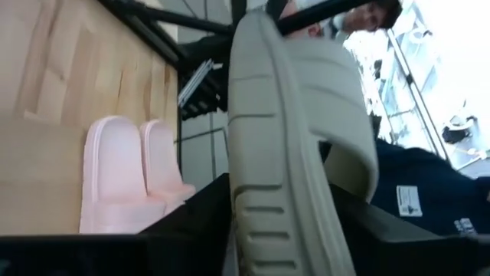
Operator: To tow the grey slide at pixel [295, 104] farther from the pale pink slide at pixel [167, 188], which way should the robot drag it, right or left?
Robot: Right
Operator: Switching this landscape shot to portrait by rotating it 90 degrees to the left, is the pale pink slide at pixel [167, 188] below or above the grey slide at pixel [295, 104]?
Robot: Below
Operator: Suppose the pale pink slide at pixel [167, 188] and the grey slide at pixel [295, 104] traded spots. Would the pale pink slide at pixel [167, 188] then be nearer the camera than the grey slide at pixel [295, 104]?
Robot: Yes
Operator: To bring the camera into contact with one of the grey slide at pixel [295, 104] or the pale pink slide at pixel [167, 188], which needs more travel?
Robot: The pale pink slide
